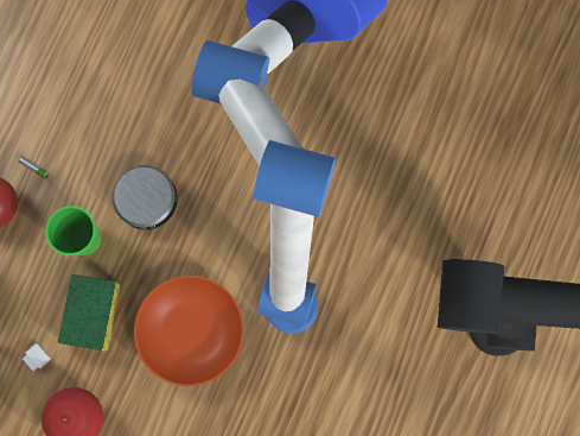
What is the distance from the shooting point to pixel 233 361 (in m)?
1.400

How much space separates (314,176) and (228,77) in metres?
0.131

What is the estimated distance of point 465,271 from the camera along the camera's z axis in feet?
3.191

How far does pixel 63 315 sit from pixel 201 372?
19.6 cm

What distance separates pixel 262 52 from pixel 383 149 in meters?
0.522

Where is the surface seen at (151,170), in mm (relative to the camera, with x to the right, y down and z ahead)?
(-187, -64, 1441)

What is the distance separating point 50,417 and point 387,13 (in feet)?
2.330

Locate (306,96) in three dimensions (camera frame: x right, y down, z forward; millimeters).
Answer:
(23, -169, 1484)

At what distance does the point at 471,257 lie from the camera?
1442mm

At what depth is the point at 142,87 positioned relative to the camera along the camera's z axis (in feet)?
4.904

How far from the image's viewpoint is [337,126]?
4.841ft

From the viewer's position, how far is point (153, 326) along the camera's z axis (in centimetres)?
143.4

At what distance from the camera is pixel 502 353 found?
138.8 centimetres

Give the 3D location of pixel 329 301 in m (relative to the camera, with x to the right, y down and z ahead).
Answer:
(0.053, 0.112, 1.441)

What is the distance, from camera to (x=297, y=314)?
125.3 cm

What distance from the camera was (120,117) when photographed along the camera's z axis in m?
1.490

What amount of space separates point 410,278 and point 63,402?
19.00 inches
